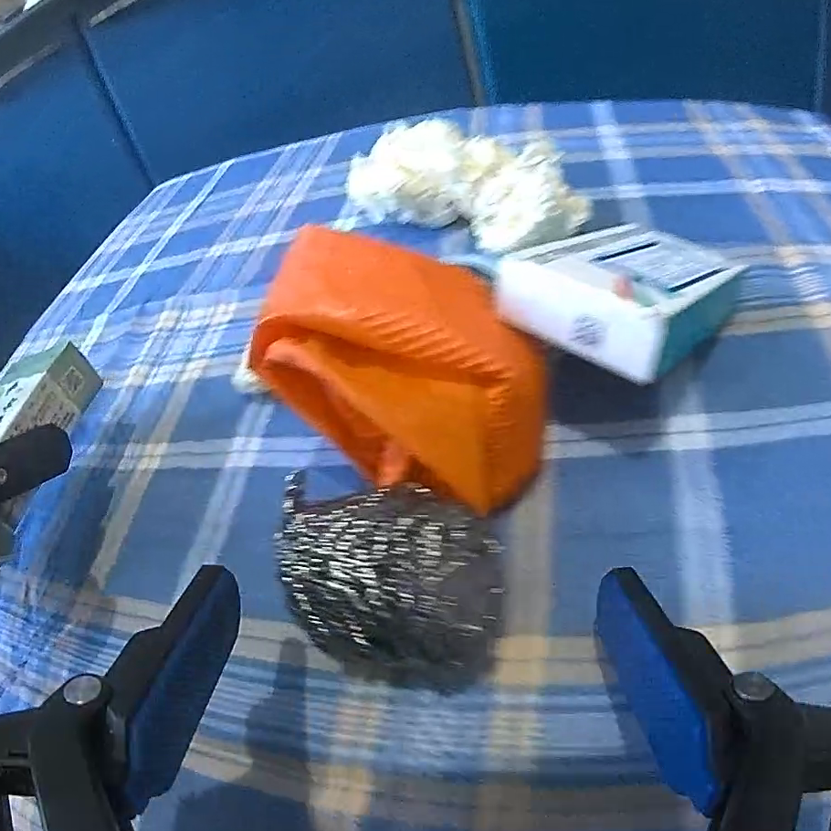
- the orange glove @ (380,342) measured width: 7.9 centimetres
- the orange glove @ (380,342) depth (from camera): 13.4 centimetres
